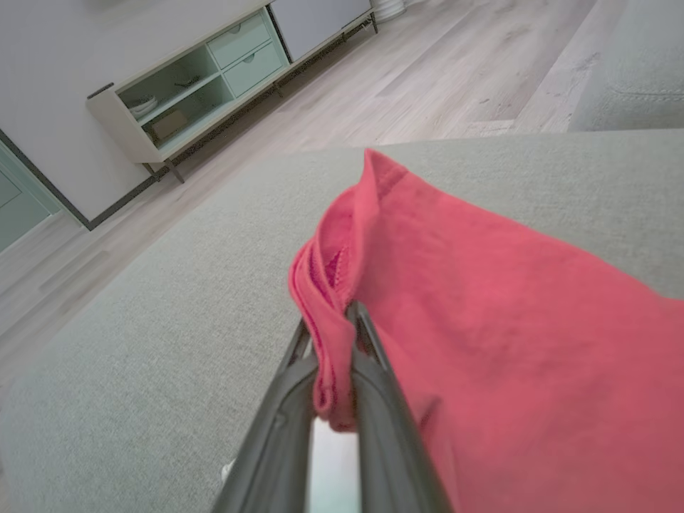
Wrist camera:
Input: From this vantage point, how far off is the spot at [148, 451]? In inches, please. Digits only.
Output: 7.9
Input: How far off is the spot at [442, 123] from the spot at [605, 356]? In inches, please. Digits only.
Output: 48.5
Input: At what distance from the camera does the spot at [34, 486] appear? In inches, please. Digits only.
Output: 9.0
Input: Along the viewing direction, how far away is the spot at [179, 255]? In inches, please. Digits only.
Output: 14.9
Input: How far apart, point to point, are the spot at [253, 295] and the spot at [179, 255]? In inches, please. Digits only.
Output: 6.3
